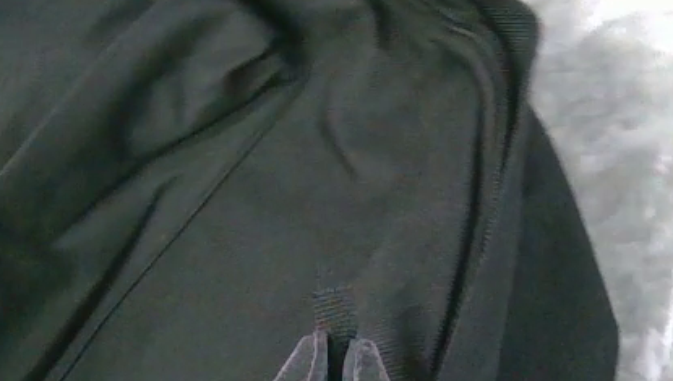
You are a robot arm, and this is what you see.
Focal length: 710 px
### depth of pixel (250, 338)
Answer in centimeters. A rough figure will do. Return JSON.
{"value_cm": 27}

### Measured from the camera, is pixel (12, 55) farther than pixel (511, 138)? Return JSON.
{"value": true}

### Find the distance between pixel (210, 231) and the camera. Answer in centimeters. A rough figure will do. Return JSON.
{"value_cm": 28}

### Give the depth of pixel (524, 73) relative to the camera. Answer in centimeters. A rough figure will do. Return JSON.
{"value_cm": 23}

